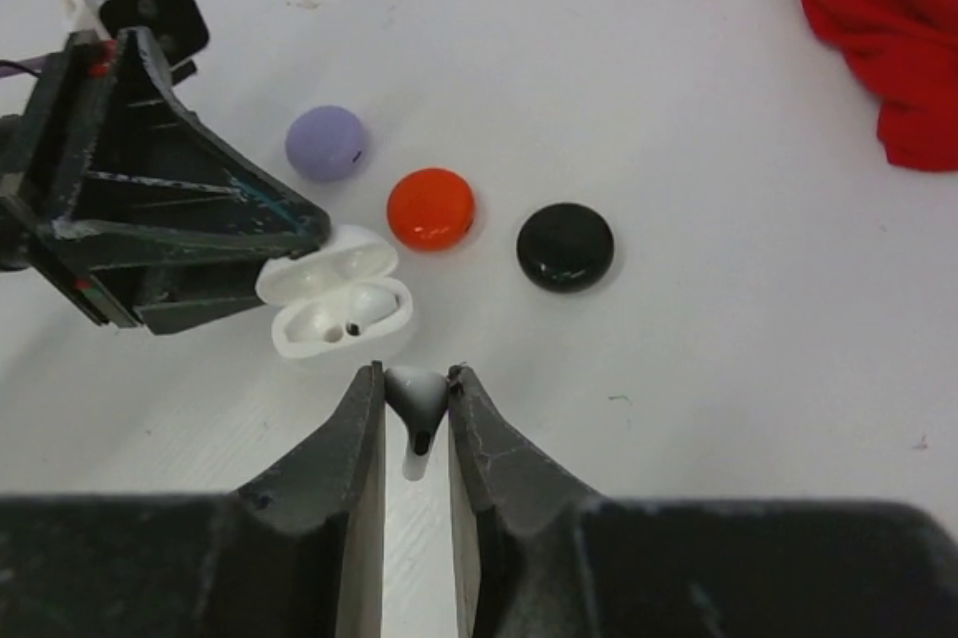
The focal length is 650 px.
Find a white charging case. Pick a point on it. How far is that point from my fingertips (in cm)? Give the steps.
Where the fingertips would meet: at (420, 379), depth ≈ 14.9 cm
White charging case: at (313, 288), depth ≈ 21.0 cm
Ahead = object depth − fingertip depth = 21.0 − 14.9 = 6.1 cm
Right of the fingertips ≈ -3.6 cm
Down from the fingertips ≈ -2.3 cm
Distance = √(ahead² + right² + down²) = √(6.1² + (-3.6)² + (-2.3)²) = 7.4 cm
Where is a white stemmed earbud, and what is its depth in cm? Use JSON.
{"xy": [416, 390], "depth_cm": 15.0}
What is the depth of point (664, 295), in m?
0.321
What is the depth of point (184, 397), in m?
0.349
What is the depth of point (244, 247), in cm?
20.1
